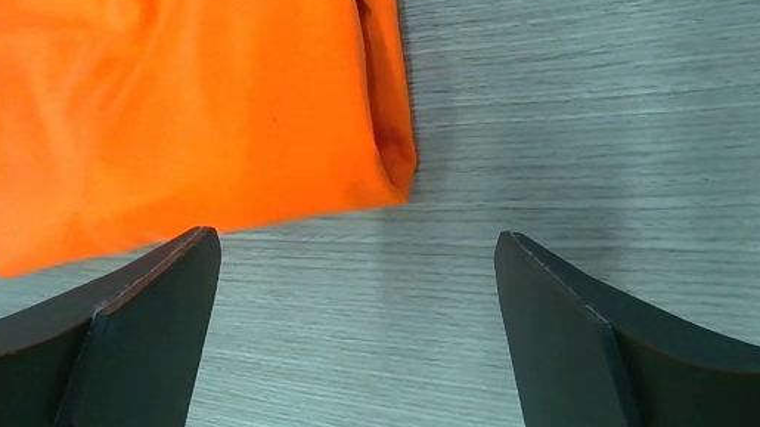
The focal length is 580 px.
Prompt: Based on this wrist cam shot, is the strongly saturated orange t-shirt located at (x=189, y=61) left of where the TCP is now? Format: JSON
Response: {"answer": true}

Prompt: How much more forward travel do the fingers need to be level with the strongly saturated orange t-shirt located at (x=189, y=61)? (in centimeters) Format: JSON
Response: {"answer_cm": 10.9}

